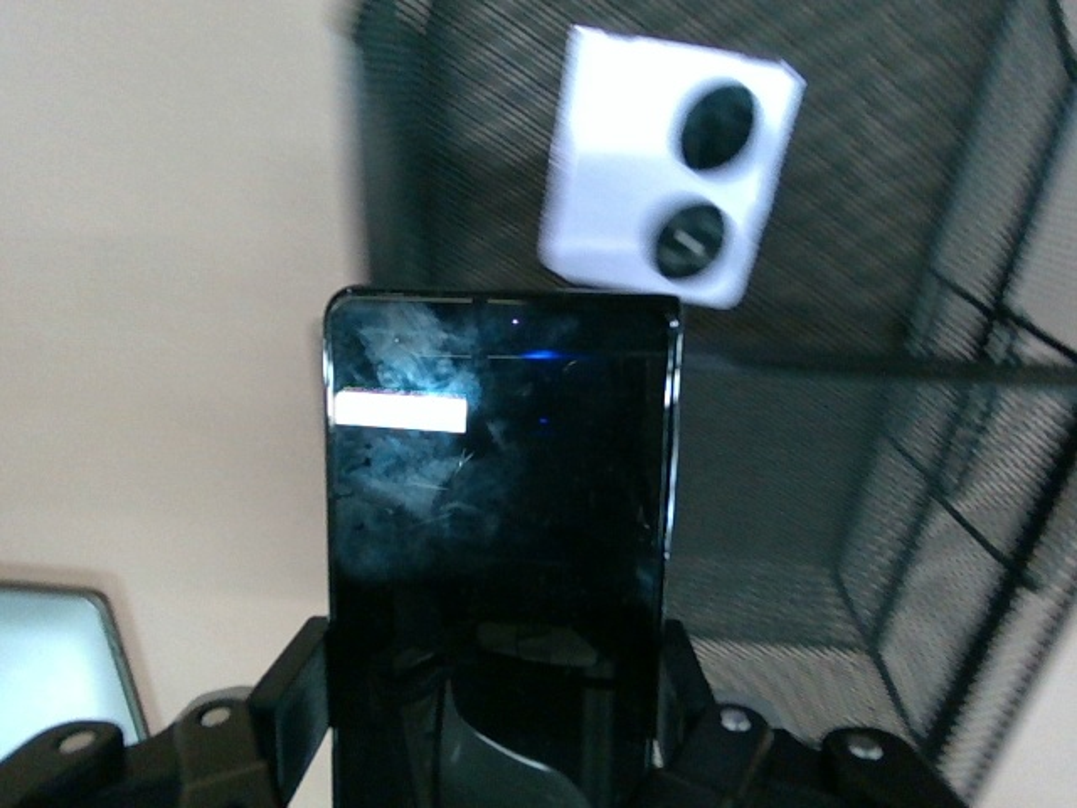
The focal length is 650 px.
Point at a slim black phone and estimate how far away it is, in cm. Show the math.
Location: (502, 425)
Opposite edges: (330, 547), (667, 547)
Size in pixels = 667 - 330 = 337 px
Real size ≈ 6.9 cm
Depth = focal length · real size / size in pixels = 650 · 6.9 / 337 = 13.3 cm
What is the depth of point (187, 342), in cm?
36.1
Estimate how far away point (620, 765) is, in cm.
13.5
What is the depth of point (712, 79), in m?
0.220
